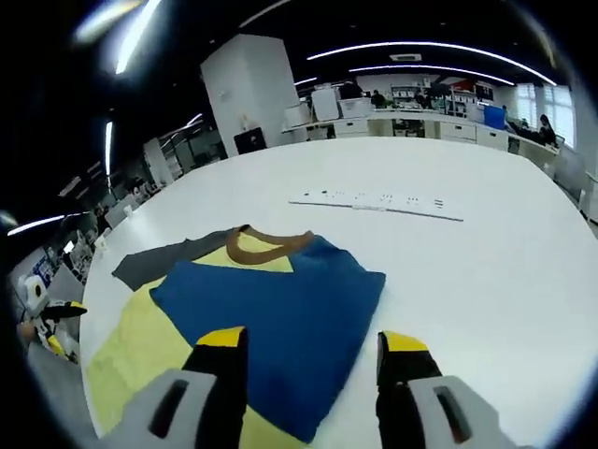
**In the actual world, pixel (188, 341) is how far from pixel (405, 197)? Give it in cm. Number only.**
34.9

**In the actual world, pixel (199, 146) is how far from pixel (295, 350)? Give it in cm. Number only.**
541.8

**In the actual world, pixel (298, 116) is how far from pixel (390, 146)? Give it in cm. Number only.**
205.1

**Estimate the distance from the camera to pixel (298, 116). Give it in cm. Number only.**
212.9

**Is pixel (390, 146) out past 30 cm from the camera?**
Yes

**Compute the depth of pixel (152, 224) in camera coordinates. Give it in cm. Number only.**
54.3

**What depth does the camera see pixel (199, 146) at? Give it in cm. Number only.**
407.9

**Give me the depth of pixel (188, 341). Give it in cm. Number only.**
15.0

